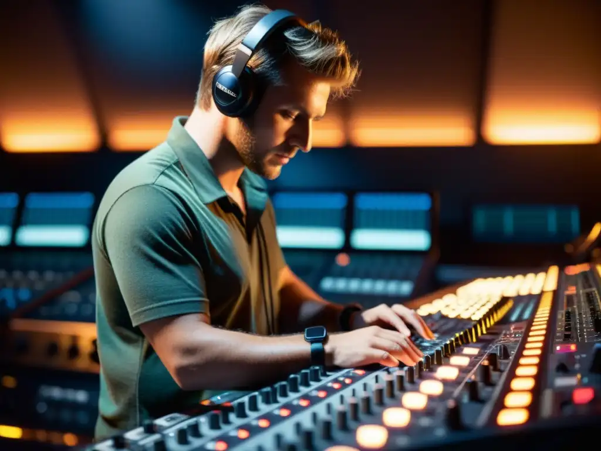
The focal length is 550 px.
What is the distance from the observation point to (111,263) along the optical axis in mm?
915

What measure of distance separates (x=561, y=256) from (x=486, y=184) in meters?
0.45

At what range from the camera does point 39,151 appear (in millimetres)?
3023

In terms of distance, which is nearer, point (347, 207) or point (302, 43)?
point (302, 43)

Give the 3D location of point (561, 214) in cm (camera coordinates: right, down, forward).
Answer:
(106, -5, 224)

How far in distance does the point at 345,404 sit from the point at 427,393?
0.10 meters

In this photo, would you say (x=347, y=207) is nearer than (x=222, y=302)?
No

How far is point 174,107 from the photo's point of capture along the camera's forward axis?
9.45 feet

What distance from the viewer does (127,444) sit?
0.53m

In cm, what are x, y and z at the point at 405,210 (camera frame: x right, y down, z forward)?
(42, -6, 225)

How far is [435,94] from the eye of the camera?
2.51m

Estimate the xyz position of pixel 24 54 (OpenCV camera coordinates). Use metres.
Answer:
(-1.49, -0.93, 3.00)

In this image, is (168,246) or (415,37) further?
(415,37)

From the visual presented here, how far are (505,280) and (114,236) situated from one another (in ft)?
3.82

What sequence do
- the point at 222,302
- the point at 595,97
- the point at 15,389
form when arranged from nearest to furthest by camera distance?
the point at 222,302, the point at 15,389, the point at 595,97

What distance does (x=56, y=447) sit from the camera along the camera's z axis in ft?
5.86

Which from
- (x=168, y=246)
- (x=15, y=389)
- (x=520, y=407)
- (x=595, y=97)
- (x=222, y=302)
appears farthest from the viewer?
(x=595, y=97)

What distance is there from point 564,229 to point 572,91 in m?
0.61

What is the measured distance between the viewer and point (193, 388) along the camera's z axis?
33.9 inches

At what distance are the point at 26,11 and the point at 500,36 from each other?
91.6 inches

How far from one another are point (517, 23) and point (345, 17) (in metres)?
0.72

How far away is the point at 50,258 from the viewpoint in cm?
249

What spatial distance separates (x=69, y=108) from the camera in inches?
119
